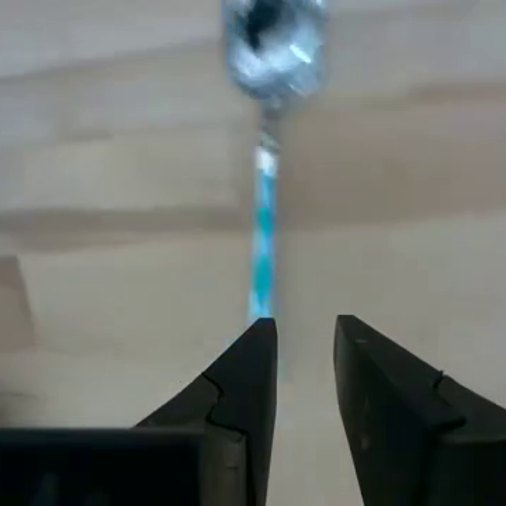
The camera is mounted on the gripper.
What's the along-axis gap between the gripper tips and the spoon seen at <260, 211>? ~97 mm
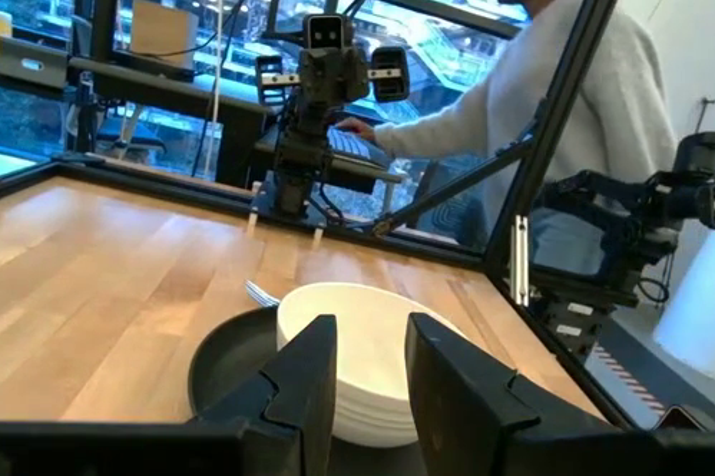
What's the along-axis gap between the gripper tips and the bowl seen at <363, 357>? ~220 mm
